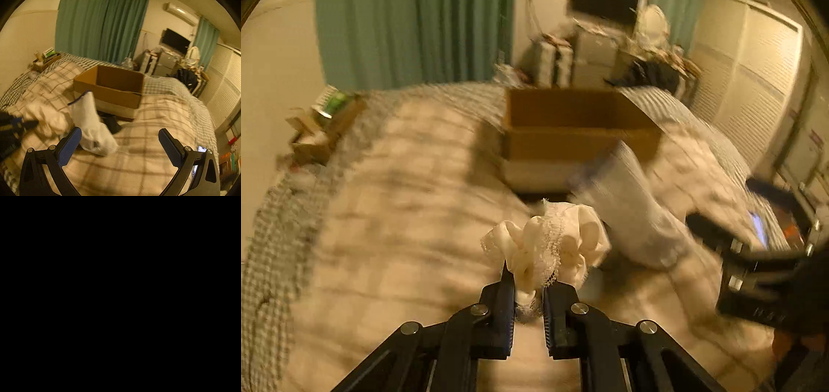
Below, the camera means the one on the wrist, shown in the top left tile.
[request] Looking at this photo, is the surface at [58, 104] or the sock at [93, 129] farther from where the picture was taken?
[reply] The surface at [58, 104] is further.
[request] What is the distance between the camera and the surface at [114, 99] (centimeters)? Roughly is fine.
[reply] About 26cm.
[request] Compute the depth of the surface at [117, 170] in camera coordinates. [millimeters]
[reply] About 124mm from the camera.
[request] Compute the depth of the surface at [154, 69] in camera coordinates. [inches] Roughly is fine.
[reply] 76in.
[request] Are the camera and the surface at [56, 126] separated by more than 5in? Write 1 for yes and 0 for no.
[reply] 1
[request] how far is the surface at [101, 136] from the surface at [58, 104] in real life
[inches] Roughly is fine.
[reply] Around 8in, point to point.
